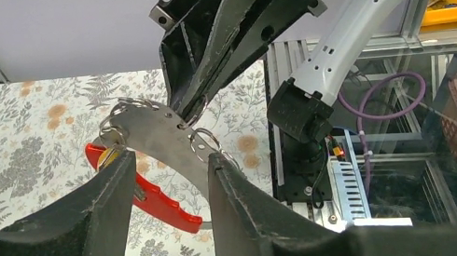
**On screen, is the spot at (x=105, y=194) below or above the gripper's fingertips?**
below

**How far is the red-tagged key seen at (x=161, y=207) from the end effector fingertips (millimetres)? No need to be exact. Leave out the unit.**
101

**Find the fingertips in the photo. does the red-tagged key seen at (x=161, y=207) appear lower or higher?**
lower

